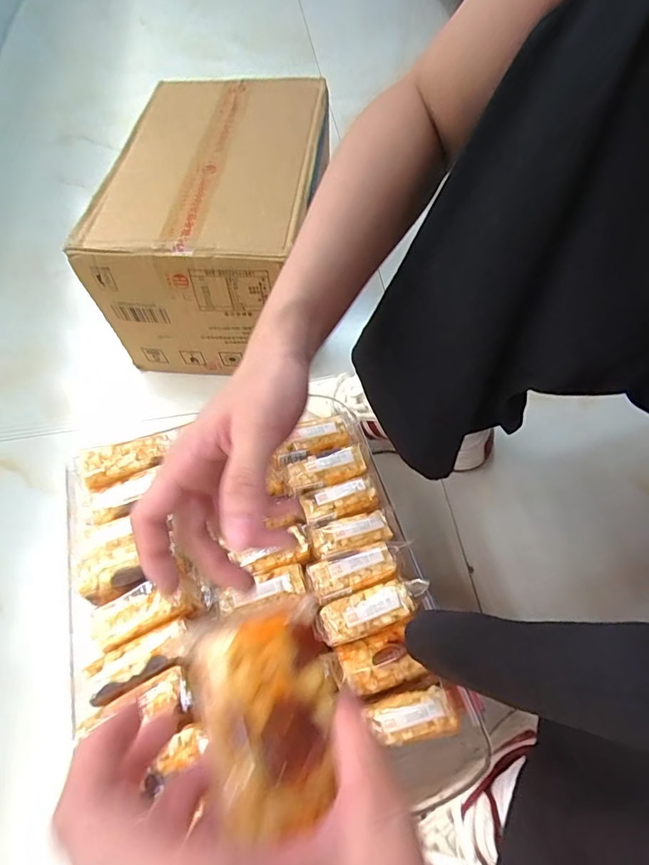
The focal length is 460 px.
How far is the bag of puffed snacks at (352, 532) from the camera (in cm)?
42.9
